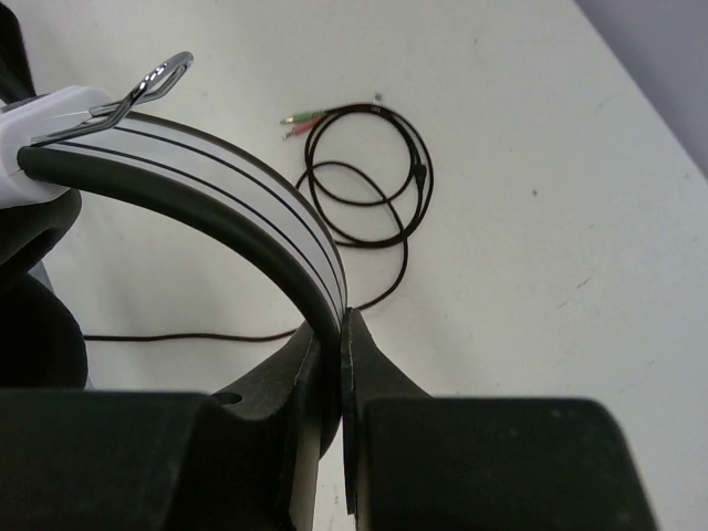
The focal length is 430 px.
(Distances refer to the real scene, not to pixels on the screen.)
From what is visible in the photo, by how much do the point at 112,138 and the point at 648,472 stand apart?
0.53 metres

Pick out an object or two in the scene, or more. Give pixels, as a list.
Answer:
- white striped band [211, 178]

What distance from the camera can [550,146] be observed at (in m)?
0.52

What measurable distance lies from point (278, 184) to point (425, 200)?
14.70 inches

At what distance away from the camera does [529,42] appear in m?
0.56

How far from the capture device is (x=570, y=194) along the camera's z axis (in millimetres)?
503

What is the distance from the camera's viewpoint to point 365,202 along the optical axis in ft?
1.50

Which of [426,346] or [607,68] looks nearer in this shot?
[426,346]

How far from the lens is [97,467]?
1.24 inches

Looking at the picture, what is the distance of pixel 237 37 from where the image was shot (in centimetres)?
49.3

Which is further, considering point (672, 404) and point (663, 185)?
point (663, 185)

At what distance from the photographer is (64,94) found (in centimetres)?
10.1

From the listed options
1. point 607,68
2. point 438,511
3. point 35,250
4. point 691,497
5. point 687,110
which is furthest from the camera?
point 607,68

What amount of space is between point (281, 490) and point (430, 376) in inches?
14.79

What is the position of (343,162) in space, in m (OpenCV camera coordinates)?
(-0.012, -0.119, 0.471)

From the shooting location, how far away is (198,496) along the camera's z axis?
3.4cm

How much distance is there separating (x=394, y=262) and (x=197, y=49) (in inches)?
12.81

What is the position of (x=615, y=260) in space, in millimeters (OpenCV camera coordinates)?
(297, -13, 488)
